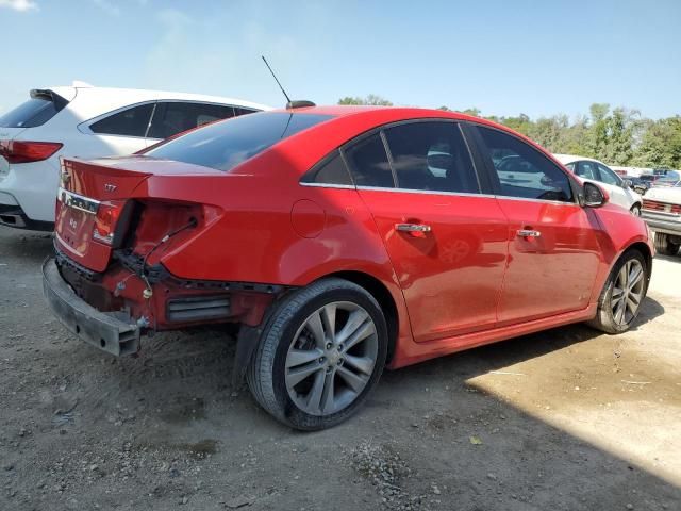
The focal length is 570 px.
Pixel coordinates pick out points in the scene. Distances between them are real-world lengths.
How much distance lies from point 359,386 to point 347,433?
24 cm

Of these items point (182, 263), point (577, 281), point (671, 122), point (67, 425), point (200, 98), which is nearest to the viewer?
point (182, 263)

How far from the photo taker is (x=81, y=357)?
3506 millimetres

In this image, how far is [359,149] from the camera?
2957 millimetres

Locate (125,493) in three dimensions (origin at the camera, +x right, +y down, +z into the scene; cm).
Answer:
(-87, 96, 229)

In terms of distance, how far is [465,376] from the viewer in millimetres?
3686

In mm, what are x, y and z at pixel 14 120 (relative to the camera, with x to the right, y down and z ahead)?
(-3220, -1329, 5605)

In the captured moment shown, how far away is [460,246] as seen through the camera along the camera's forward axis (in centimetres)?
320

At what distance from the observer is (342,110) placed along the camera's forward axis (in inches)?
130

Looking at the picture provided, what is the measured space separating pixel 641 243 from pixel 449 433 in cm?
282

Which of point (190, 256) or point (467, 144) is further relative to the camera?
point (467, 144)

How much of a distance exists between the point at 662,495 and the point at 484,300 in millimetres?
1326

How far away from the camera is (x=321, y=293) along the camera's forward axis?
2.67 meters

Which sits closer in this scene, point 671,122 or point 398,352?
point 398,352

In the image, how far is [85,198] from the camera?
274cm

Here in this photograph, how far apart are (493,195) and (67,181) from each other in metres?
2.42

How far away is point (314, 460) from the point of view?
8.54 feet

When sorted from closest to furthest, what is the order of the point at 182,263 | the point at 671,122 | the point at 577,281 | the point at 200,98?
the point at 182,263 → the point at 577,281 → the point at 200,98 → the point at 671,122

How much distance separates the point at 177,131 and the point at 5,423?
439 centimetres

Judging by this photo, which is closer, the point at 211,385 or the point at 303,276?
the point at 303,276

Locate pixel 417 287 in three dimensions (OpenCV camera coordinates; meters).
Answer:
(0.41, 0.17, 3.05)

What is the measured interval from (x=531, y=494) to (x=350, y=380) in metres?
0.98

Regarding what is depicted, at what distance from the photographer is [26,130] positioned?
5445 mm
